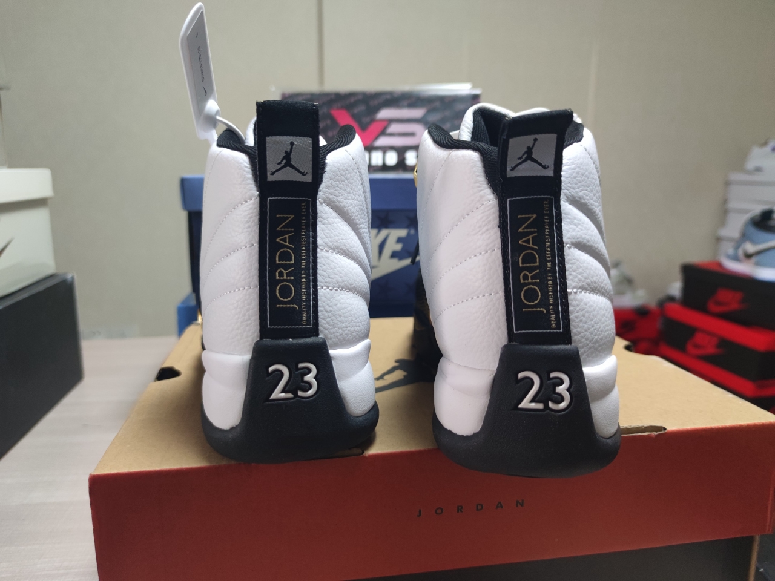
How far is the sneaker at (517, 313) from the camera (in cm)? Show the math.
Edges: (505, 109), (531, 475)
Real size across the view ≈ 24.4 cm
Size in pixels = √((531 − 505)² + (475 − 109)²) = 367 px
Focal length ≈ 540 px
Depth = focal length × real size / size in pixels = 540 × 24.4 / 367 = 35.9 cm
